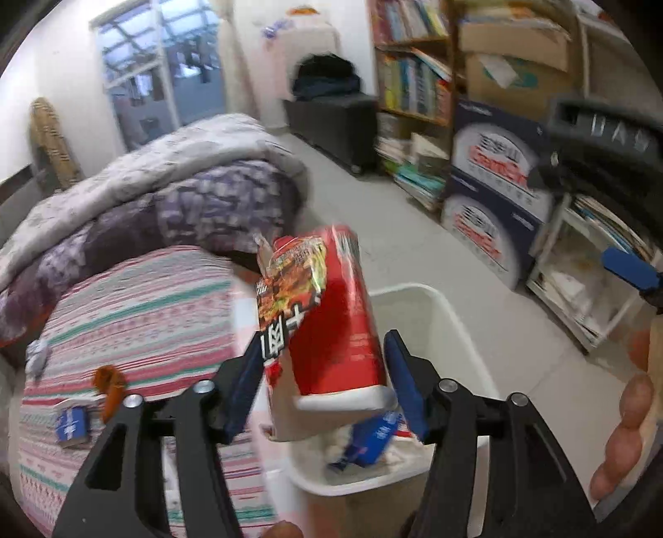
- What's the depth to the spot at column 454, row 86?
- The spot at column 454, row 86 sits about 536 mm away.
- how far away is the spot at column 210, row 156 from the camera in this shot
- It's 513 mm away.
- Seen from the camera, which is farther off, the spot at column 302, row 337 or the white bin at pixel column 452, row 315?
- The white bin at pixel column 452, row 315, it's more distant.
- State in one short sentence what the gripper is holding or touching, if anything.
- The gripper is holding a red package with a picture of food on it.
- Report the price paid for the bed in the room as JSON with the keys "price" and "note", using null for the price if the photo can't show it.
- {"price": null, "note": "The photo can't tell what was paid for the bed."}
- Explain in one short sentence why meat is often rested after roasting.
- Resting helps the meat keep more of its juices when it is cut.
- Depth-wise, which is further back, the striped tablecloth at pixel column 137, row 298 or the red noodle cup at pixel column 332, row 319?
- The striped tablecloth, it's more distant.
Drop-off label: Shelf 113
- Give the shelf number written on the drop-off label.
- Shelf 113
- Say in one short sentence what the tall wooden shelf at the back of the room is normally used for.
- It is normally used for storing books.
